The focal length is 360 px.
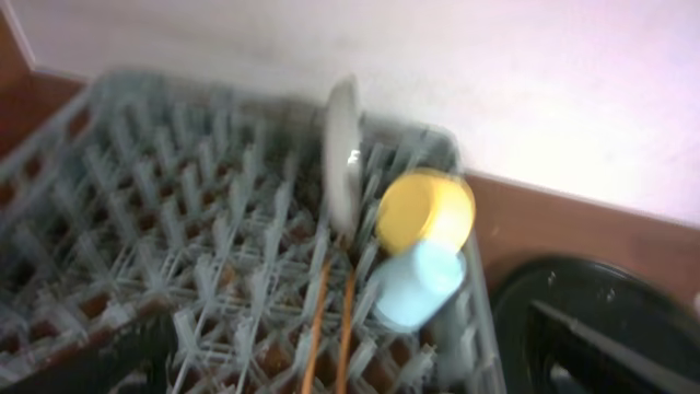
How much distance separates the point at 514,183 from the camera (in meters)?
0.64

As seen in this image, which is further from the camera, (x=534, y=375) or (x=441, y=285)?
(x=441, y=285)

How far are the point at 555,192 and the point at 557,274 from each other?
19.7cm

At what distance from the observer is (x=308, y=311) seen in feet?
1.28

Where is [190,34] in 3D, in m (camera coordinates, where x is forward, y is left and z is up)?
(0.526, 0.238, 0.244)

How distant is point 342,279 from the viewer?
0.43 m

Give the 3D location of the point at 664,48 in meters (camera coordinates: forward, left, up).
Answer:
(0.450, -0.402, 0.191)

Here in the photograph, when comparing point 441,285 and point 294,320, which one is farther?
point 294,320

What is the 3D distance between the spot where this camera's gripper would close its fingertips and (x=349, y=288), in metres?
0.33

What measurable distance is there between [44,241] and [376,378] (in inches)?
15.37

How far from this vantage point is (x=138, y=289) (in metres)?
0.37

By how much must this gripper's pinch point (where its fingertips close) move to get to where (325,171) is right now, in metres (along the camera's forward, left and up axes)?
(0.258, 0.024, 0.060)

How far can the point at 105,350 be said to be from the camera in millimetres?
70

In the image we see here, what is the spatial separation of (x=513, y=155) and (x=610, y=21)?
8.86 inches

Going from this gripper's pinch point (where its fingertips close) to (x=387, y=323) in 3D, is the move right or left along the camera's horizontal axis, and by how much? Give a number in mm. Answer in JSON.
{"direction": "right", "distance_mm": 39}

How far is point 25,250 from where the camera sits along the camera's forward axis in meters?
0.37

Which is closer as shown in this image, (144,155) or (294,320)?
(294,320)

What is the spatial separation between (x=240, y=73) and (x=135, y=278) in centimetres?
34.2

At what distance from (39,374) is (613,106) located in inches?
25.60

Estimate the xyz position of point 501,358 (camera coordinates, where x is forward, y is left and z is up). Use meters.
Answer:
(0.406, -0.174, -0.185)

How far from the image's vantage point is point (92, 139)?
45.0cm

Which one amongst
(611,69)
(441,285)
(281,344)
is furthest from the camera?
(611,69)

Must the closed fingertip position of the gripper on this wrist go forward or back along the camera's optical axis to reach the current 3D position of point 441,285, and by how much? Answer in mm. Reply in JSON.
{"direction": "forward", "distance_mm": 227}

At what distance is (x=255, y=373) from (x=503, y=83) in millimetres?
491

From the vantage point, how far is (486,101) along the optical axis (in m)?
0.54

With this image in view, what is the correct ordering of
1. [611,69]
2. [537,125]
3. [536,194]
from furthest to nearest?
1. [536,194]
2. [537,125]
3. [611,69]

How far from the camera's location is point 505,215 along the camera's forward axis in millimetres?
577
